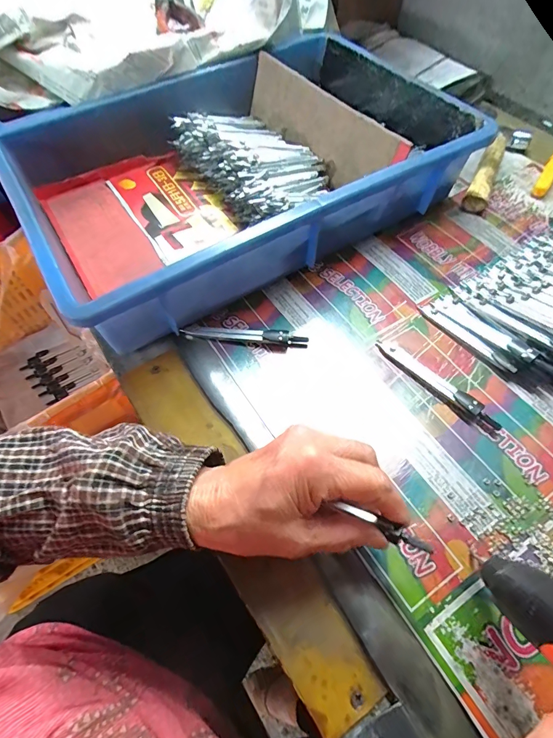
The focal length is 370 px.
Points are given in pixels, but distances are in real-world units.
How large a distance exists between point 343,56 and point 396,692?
0.619 metres

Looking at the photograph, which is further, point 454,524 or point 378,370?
point 378,370

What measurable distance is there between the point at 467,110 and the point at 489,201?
0.332ft

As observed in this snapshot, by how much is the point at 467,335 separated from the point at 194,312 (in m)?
0.245

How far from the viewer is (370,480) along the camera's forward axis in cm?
19.3

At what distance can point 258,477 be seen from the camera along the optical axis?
0.193 meters

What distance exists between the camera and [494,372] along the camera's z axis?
323mm

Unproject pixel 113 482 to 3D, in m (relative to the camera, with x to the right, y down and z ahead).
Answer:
(-0.092, 0.064, 0.197)

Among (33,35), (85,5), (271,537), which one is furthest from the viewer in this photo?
(85,5)

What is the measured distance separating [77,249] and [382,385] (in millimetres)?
346

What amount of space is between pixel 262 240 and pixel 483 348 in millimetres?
211

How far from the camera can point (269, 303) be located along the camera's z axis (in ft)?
1.169

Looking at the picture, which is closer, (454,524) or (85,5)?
(454,524)

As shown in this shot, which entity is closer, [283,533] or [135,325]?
[283,533]

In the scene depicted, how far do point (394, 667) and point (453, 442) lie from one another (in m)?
0.158

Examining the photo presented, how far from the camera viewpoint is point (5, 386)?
0.677 m

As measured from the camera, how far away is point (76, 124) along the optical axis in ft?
1.352

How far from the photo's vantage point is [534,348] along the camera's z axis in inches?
12.34

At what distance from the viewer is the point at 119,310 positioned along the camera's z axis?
0.866 ft

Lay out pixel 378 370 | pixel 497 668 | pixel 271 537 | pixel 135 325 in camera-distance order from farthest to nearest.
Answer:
pixel 378 370
pixel 135 325
pixel 497 668
pixel 271 537

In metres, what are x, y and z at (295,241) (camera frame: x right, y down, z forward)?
(0.015, -0.111, 0.335)

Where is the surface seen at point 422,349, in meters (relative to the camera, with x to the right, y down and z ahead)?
(0.128, -0.015, 0.335)

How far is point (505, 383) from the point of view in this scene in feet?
1.041
